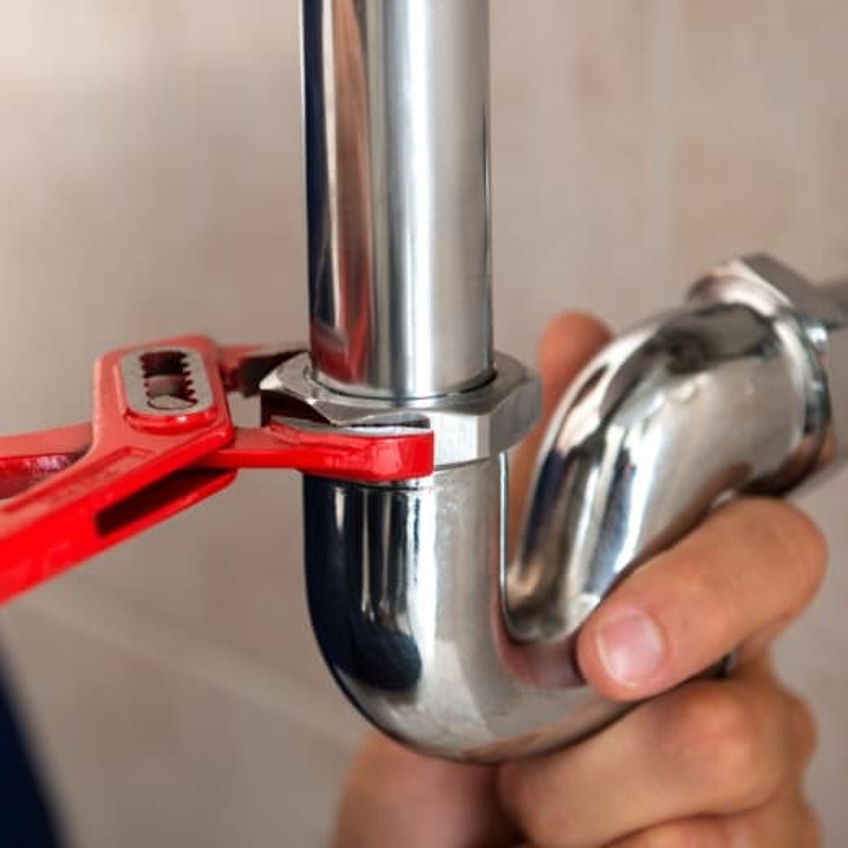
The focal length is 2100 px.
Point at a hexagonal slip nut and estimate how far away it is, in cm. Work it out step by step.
Location: (444, 413)
Opposite edges: (261, 393), (535, 419)
Apparent size = √((535 − 261)² + (419 − 393)²) = 275 px
Actual size ≈ 4.7 cm
Distance from the camera = focal length × actual size ÷ apparent size = 2100 × 4.7 ÷ 275 = 35.9 cm
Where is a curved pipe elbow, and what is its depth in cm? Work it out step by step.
Location: (574, 540)
Opposite edges: (349, 697), (804, 330)
Apparent size = √((804 − 349)² + (697 − 330)²) = 585 px
Actual size ≈ 11.2 cm
Distance from the camera = focal length × actual size ÷ apparent size = 2100 × 11.2 ÷ 585 = 40.2 cm
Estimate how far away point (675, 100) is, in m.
0.530
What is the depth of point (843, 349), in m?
0.418
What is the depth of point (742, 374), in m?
0.407
